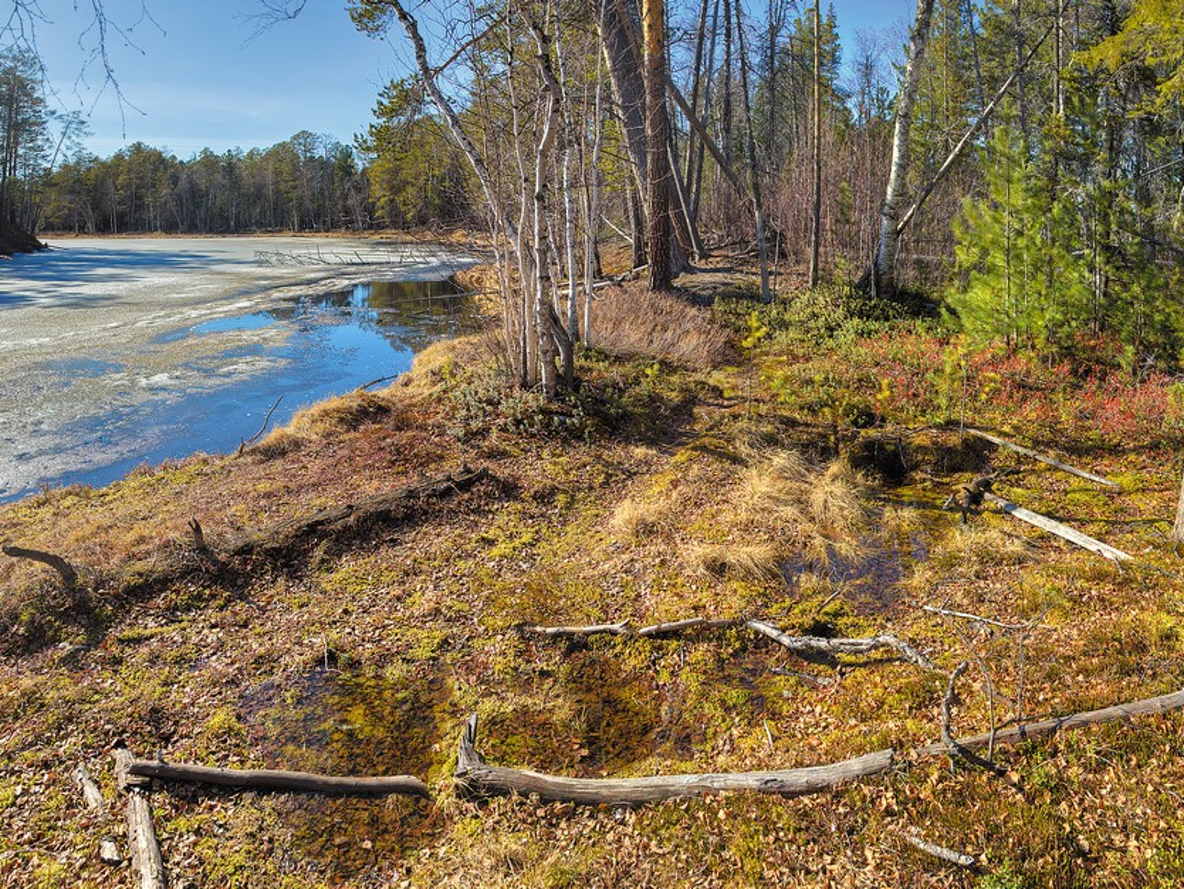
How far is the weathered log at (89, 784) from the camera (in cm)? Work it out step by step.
Edges: (78, 765), (99, 810)
Physical size ≈ 24.4 cm
Size in pixels = √((99 − 78)² + (810 − 765)²) = 50 px
Focal length ≈ 810 px
Depth = focal length × physical size / size in pixels = 810 × 24.4 / 50 = 395.3 cm
